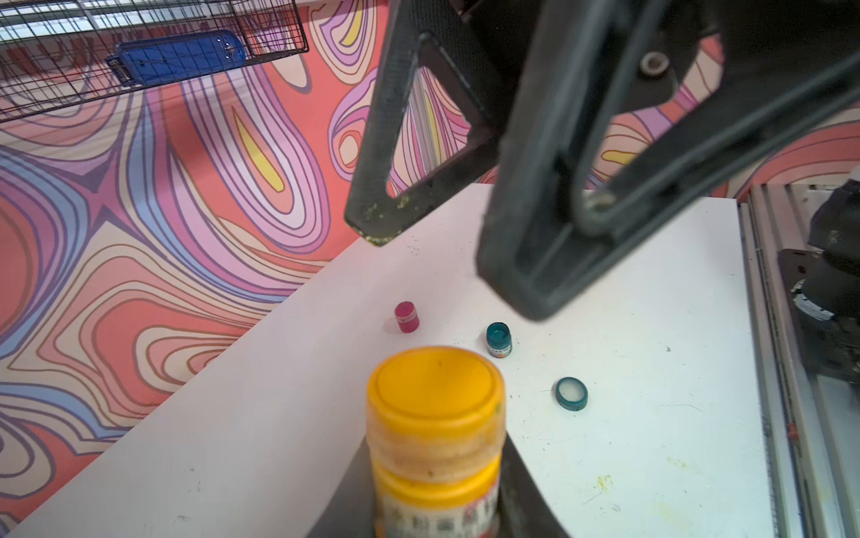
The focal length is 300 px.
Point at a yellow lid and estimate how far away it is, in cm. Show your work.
Position in the image: (437, 389)
Edge pixels: (367, 415), (504, 413)
Span in the image = √((504 − 367)² + (415 − 413)²) = 137 px
True span ≈ 3.0 cm
Depth = focal length × true span / span in the image = 300 × 3.0 / 137 = 6.6 cm
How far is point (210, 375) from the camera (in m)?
0.50
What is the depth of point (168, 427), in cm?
43.7
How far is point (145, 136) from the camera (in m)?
0.43
